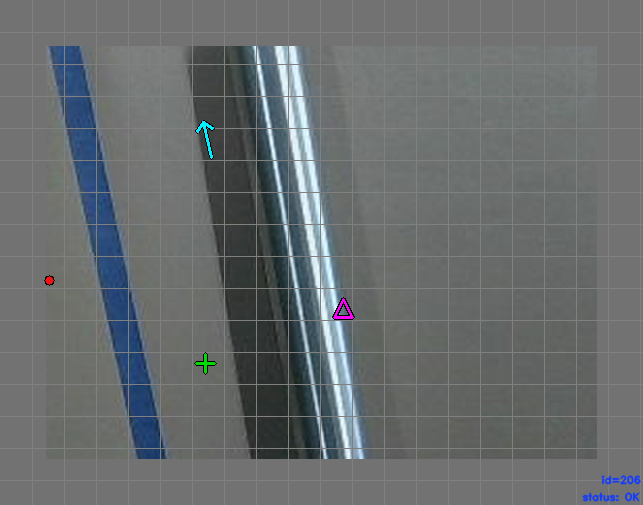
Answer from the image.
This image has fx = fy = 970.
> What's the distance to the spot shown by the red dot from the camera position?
It's 31.6 cm away.
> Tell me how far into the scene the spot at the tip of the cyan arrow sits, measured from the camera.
31.6 cm from the camera.
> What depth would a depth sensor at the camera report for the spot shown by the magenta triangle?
Maybe 32.5 cm.
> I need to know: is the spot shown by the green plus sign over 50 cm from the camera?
nope
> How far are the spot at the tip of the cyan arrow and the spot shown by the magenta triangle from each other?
It comes to 7.6 cm.
